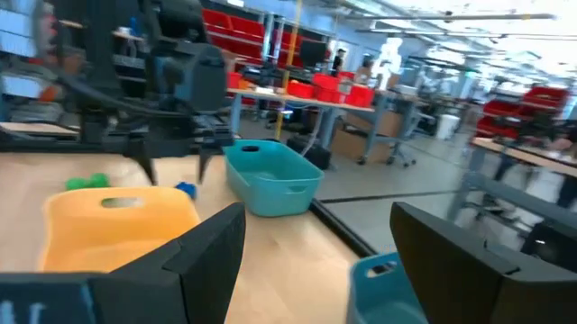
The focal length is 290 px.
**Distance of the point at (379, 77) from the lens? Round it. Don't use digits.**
eleven feet

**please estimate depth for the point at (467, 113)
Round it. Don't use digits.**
sixteen feet

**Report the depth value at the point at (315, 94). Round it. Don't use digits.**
nine feet

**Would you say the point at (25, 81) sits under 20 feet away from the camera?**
yes

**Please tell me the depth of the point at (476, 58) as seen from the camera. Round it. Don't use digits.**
fifteen feet

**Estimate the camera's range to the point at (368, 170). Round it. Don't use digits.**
eleven feet

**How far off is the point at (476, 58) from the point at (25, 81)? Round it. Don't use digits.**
nineteen feet

